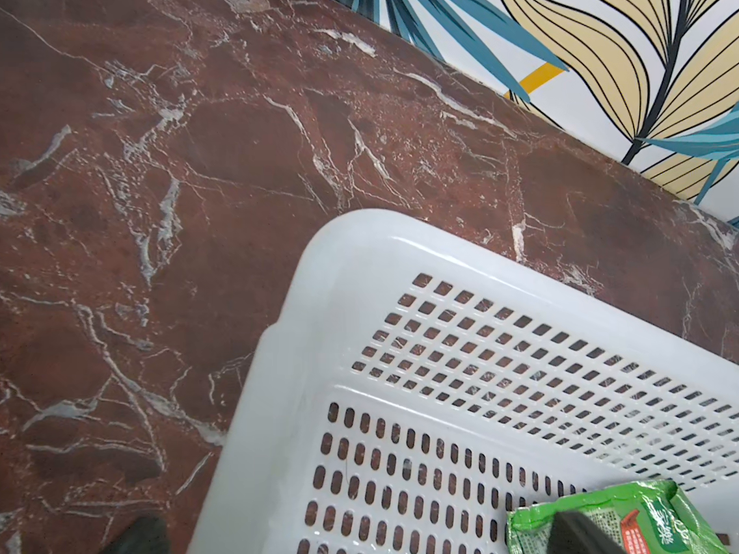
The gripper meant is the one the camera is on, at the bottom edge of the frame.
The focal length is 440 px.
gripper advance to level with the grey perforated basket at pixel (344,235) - 0.09 metres
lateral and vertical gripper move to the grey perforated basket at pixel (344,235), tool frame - 0.01 metres to the left / 0.03 metres up
